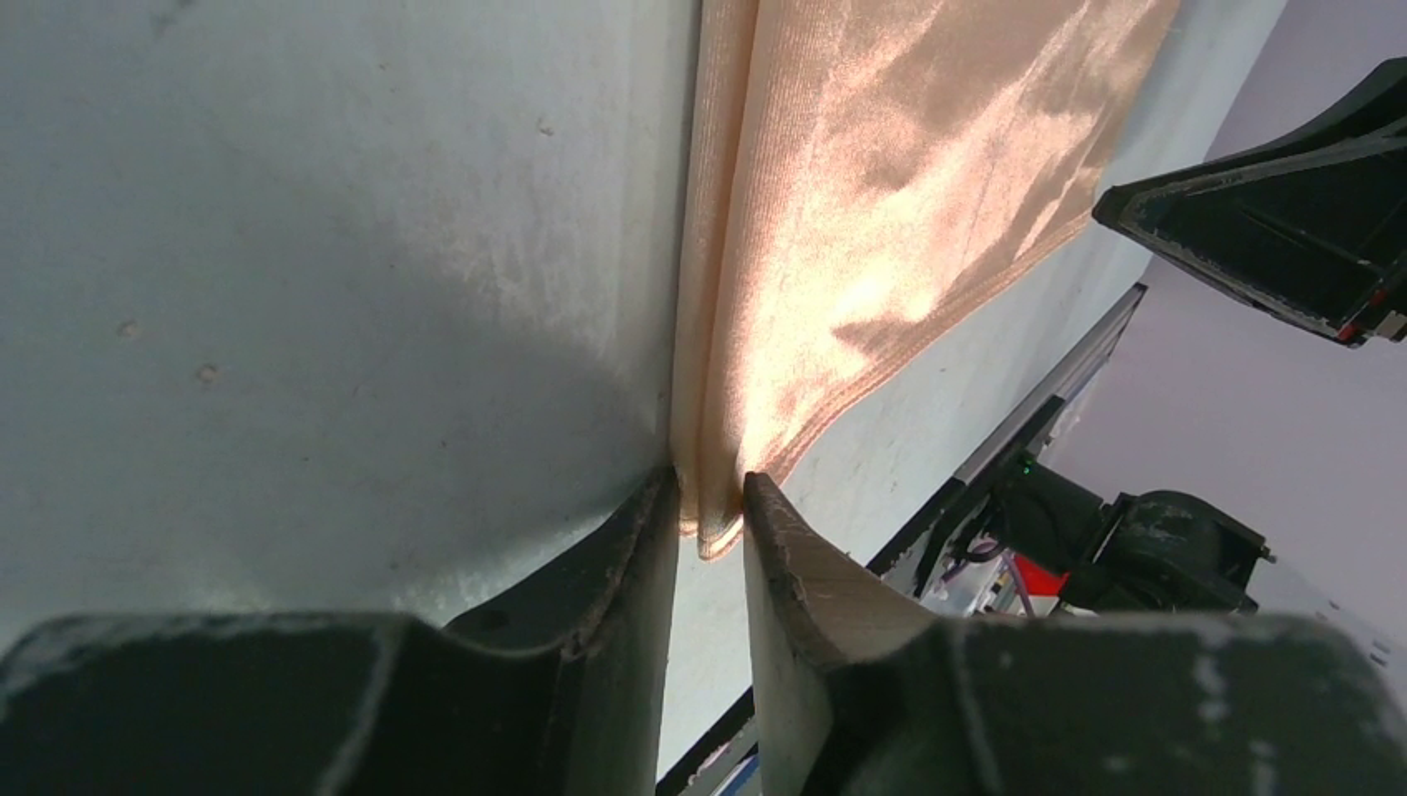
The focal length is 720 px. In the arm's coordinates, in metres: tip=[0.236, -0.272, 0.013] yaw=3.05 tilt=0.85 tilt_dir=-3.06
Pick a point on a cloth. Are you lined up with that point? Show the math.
Cloth: pixel (906, 120)
Where the gripper would land, going straight down: (696, 483)
Error right in the picture ~ 0.068 m
Error up in the picture ~ 0.056 m
Picture right, in the arm's axes = (cos(yaw), sin(yaw)) = (cos(3.05), sin(3.05)) = (-0.996, 0.091)
Picture up, in the arm's axes = (-sin(yaw), cos(yaw)) = (-0.091, -0.996)
Move = error right * picture right + error up * picture up = 0.068 * (-0.996, 0.091) + 0.056 * (-0.091, -0.996) = (-0.073, -0.050) m
New position = tip + move = (0.236, -0.272) + (-0.073, -0.050) = (0.163, -0.322) m
Length of the move = sqrt((-0.073)**2 + (-0.050)**2) = 0.088 m
Lined up (within 0.02 m)? 0.088 >= 0.02, so no
